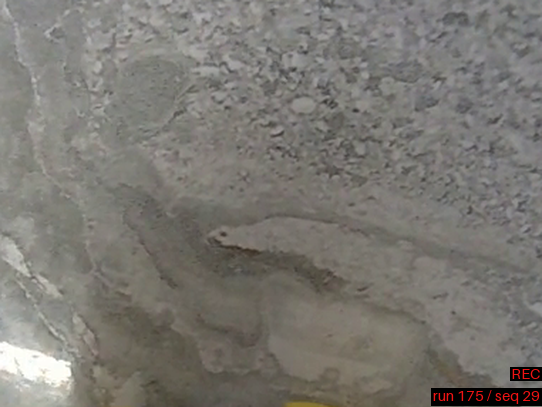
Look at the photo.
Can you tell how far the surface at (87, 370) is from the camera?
About 9.2 cm

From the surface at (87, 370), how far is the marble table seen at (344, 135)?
About 5.8 cm

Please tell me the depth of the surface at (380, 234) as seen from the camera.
About 8.8 cm

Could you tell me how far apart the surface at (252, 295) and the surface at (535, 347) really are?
About 4.5 cm

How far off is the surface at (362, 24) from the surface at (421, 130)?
About 1.8 cm

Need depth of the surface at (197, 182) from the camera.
About 8.6 cm

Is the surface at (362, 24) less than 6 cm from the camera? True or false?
False

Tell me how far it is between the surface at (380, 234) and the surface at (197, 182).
About 2.9 cm

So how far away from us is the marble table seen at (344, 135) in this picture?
About 8.5 cm

